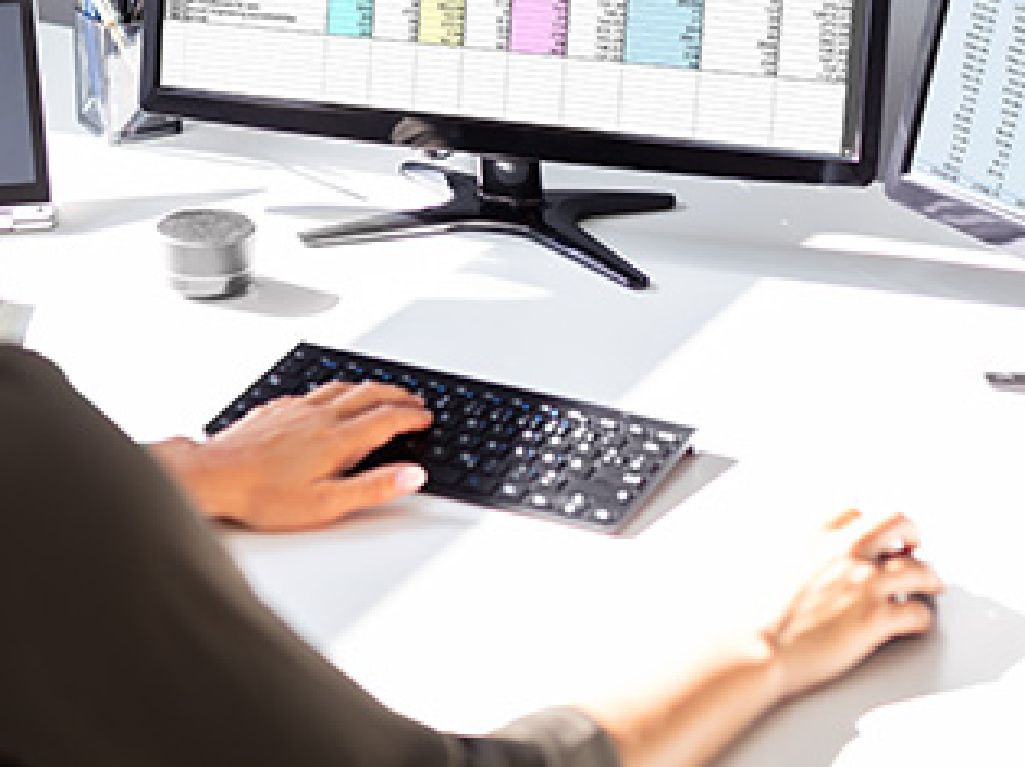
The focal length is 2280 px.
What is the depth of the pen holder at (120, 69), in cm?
212.1
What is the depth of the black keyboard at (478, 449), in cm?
150.7
